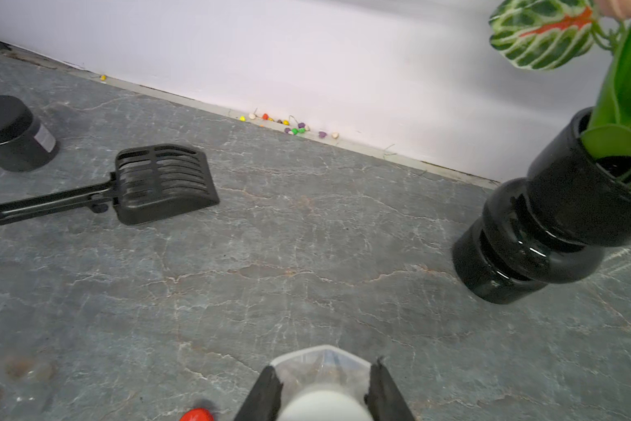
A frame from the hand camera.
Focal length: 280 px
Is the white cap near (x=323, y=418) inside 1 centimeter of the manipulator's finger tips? No
